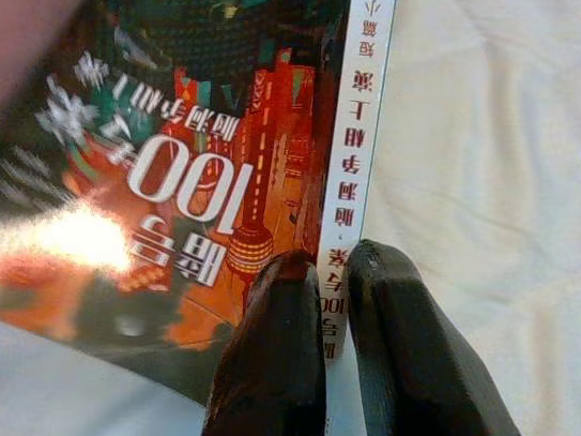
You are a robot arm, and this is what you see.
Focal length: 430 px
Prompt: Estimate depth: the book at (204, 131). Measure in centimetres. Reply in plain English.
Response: The z-distance from the camera to the book at (204, 131) is 13.4 cm.

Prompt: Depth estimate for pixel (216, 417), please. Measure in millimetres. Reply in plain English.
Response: The depth of pixel (216, 417) is 61 mm.

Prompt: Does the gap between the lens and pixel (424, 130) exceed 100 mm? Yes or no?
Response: yes

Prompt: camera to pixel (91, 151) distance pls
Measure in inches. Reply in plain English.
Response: The distance between the lens and pixel (91, 151) is 5.4 in.

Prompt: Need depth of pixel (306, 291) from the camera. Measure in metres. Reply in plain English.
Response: From the viewpoint of this photo, pixel (306, 291) is 0.077 m away.

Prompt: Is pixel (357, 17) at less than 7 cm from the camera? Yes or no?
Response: no

